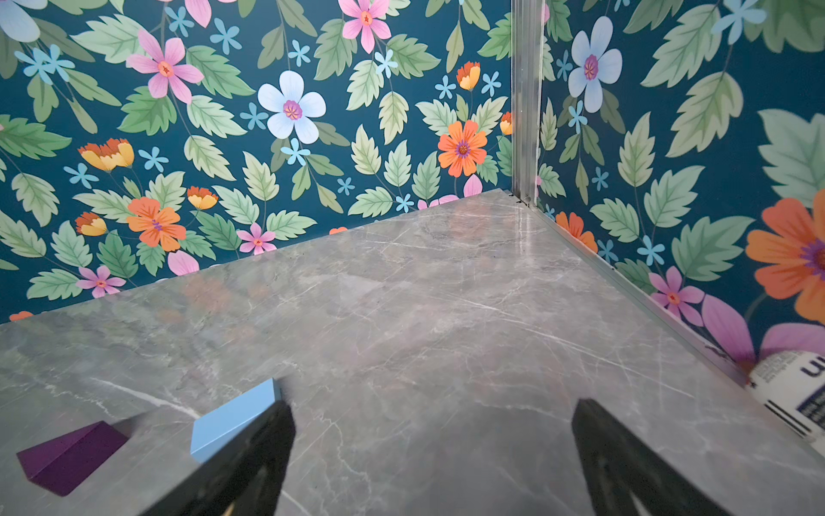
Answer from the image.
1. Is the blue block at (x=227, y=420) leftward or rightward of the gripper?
left
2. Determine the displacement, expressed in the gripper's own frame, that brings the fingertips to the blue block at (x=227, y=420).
15.5 cm left, 12.3 cm down and 8.6 cm forward
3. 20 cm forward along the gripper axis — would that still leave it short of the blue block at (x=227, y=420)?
no
